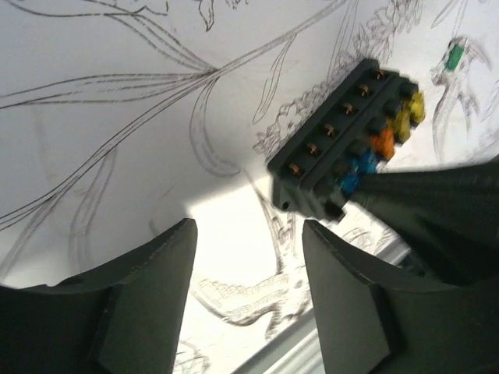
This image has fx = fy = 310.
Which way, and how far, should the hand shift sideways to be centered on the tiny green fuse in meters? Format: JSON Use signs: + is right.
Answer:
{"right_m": 0.172}
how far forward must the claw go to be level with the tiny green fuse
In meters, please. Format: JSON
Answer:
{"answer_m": 0.157}
